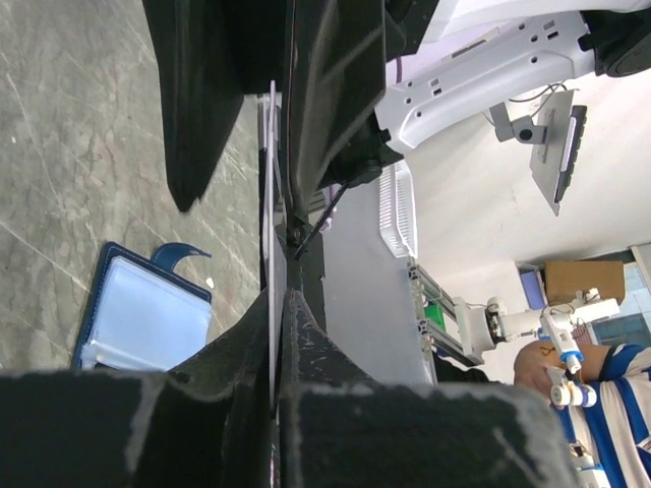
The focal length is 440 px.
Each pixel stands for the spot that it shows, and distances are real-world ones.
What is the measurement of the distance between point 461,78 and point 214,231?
10.95 inches

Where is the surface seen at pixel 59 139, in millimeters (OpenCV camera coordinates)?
(-183, -72, 290)

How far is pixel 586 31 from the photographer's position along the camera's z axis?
378 mm

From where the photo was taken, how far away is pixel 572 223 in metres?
2.036

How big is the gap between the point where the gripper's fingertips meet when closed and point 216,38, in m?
0.092

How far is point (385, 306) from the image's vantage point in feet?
2.480

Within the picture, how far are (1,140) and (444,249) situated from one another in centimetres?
208.4

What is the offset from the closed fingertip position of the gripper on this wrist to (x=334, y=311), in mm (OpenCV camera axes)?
(25, 71, 432)

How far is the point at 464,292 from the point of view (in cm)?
253.0

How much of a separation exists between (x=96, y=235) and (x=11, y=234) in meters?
0.056

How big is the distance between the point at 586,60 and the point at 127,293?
16.24 inches

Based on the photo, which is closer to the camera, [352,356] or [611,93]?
[352,356]

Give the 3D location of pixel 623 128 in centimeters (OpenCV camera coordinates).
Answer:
(93.2, -36.2, 142.2)

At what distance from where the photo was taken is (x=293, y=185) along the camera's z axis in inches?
4.67

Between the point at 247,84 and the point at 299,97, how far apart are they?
0.072 meters

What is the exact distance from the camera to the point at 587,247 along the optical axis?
7.661ft

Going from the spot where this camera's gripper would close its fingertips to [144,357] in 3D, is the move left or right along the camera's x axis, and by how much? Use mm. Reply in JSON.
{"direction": "left", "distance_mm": 107}

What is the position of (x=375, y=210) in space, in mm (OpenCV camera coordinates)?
(97, -64, 865)

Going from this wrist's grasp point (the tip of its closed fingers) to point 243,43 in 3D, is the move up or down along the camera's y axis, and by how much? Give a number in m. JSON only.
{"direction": "up", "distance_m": 0.097}

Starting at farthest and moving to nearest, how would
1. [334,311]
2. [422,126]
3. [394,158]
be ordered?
1. [334,311]
2. [394,158]
3. [422,126]

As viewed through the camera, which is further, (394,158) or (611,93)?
(611,93)

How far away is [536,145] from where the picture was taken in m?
0.913

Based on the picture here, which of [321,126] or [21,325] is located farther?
[21,325]

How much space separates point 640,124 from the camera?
140.9cm

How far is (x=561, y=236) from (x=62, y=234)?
230.8 centimetres

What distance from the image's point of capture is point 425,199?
5.628 feet

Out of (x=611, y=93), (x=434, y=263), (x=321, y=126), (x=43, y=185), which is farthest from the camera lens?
(x=434, y=263)
